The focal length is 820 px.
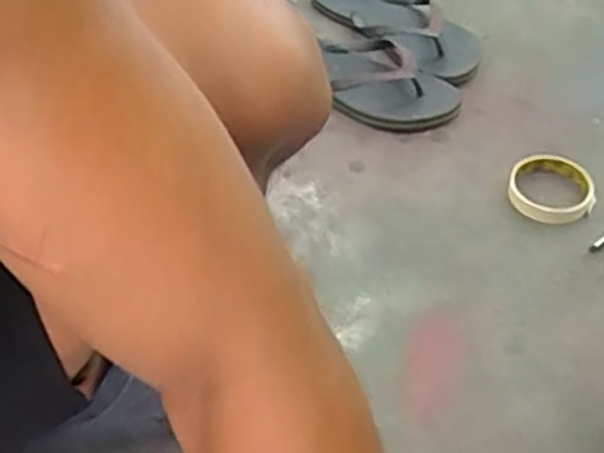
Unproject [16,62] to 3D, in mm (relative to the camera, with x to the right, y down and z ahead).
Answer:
(-81, -46, 234)

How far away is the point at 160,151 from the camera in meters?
0.276

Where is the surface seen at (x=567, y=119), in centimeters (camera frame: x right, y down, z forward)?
(30.6, -12.3, 94.5)

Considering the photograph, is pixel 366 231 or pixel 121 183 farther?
pixel 366 231

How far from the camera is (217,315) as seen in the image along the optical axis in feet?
0.964

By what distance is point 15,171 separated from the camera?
25.1 cm

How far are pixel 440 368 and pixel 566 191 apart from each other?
0.813 ft

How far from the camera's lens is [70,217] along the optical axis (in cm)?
26.2

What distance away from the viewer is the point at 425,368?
2.382 feet

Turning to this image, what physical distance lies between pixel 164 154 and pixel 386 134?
68.2 centimetres

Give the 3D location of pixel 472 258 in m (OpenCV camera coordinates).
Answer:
(0.168, 0.032, 0.811)

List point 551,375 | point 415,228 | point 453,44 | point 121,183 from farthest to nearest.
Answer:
point 453,44, point 415,228, point 551,375, point 121,183

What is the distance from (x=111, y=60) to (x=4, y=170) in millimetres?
48

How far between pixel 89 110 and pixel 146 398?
0.441 metres

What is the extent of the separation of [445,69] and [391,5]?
147mm

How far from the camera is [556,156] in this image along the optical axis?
869mm

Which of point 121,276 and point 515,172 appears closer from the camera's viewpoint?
point 121,276

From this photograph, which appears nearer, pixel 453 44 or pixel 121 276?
pixel 121 276

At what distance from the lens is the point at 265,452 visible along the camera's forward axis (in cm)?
31.1

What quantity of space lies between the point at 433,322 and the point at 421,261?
0.074 meters

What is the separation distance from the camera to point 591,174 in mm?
872

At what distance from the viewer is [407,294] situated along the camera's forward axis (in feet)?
2.574

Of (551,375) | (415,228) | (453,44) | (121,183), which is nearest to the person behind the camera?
(121,183)
